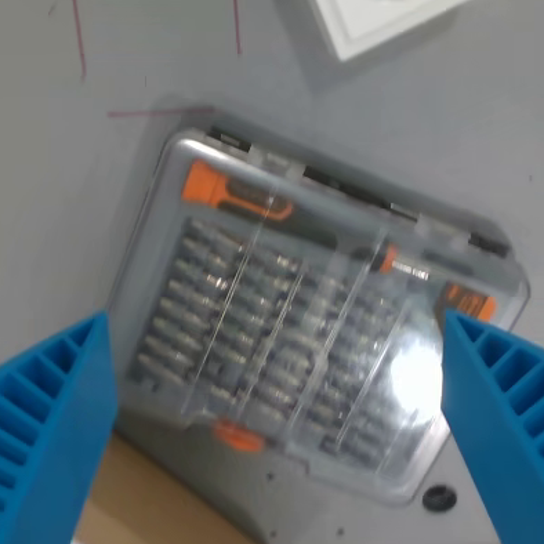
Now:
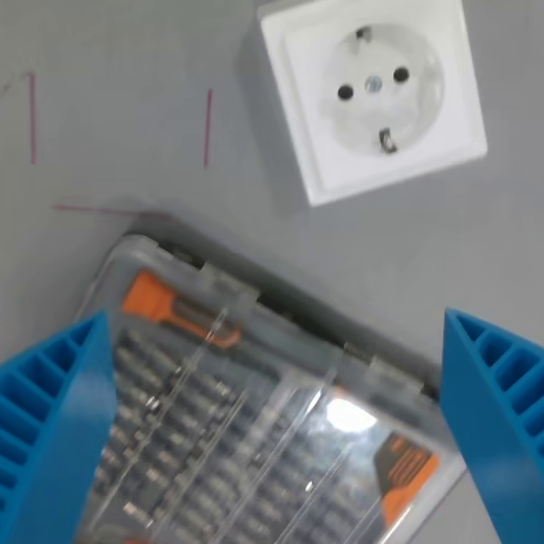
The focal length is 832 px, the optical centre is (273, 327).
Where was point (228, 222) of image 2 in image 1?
[267, 106]
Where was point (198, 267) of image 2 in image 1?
[245, 150]
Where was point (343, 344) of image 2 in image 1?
[389, 205]
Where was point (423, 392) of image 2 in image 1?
[471, 242]
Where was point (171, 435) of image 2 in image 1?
[243, 315]
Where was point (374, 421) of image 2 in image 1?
[429, 275]
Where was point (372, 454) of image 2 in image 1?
[430, 307]
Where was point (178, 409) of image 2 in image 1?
[245, 288]
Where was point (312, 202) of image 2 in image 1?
[341, 57]
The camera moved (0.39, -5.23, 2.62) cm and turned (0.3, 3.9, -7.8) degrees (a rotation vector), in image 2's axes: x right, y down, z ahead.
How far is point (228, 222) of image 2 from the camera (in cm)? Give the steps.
Same point in image 1: (267, 106)
Lens distortion: small
With the camera's turn undone = (267, 106) rotated by (-0.3, -3.9, 7.8) degrees = (240, 108)
Shift in y = 108 - 222 = -114 px
Pixels from centre = 108 - 327 = -219 px
Depth = (focal length × move down - pixels from centre × move ahead) / shift = (832 × (-5.23) - (-219) × 2.62) / (-114) = (-4351.36 - (-573.78)) / (-114) = -3777.58 / (-114) = 33.1 cm
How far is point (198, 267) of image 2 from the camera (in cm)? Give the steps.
Same point in image 1: (245, 150)
Lens distortion: small
With the camera's turn undone = (245, 150) rotated by (-0.3, -3.9, 7.8) degrees = (212, 148)
Shift in y = 148 - 267 = -119 px
Pixels from centre = 148 - 327 = -179 px
Depth = (focal length × move down - pixels from centre × move ahead) / shift = (832 × (-5.23) - (-179) × 2.62) / (-119) = (-4351.36 - (-468.98)) / (-119) = -3882.38 / (-119) = 32.6 cm
